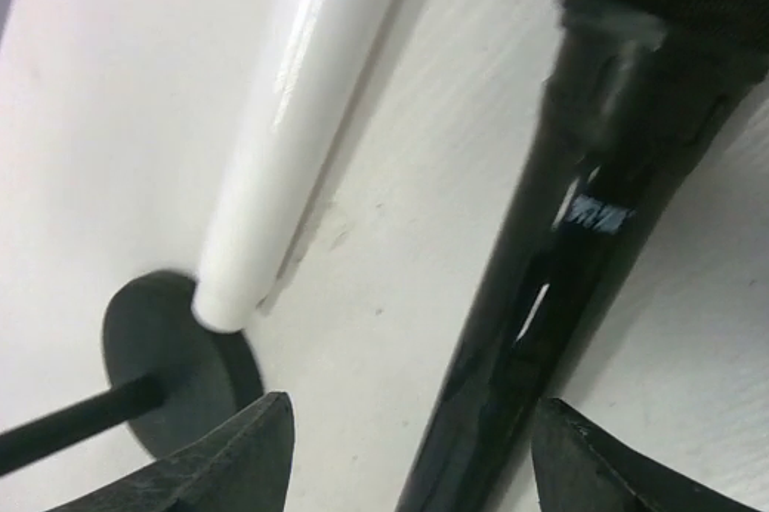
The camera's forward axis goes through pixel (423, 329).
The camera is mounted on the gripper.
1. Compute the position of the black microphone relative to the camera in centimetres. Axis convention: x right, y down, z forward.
(4.9, -5.8, 12.6)
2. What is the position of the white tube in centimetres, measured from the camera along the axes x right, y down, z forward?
(-2.7, -9.3, 18.7)
